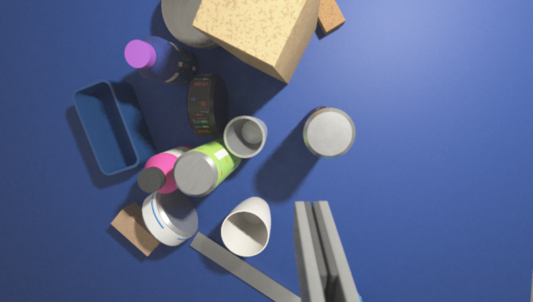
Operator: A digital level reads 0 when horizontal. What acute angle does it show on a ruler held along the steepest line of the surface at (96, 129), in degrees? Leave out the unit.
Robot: 90
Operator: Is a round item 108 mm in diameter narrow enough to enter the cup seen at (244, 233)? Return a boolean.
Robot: false
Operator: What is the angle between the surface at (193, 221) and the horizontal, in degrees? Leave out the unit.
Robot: 90
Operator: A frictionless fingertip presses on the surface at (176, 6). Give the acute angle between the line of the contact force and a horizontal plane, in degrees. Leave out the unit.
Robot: 17
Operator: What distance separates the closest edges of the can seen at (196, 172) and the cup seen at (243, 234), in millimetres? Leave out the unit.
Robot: 42
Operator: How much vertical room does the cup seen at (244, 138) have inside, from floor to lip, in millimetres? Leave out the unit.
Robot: 68
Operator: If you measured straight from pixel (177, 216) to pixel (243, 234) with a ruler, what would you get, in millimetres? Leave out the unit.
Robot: 99
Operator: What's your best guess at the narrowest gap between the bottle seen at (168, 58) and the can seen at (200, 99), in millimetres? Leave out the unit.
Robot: 15
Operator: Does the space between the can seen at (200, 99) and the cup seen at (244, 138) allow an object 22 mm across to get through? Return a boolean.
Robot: false
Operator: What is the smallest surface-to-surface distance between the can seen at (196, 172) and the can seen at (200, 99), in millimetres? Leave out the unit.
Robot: 6
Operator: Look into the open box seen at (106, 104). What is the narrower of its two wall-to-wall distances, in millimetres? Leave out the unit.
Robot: 58
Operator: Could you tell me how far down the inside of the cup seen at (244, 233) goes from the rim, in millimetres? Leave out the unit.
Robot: 83
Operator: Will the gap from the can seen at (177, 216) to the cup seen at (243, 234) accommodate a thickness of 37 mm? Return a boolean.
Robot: true
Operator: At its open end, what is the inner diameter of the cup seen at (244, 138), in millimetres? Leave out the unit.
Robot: 47
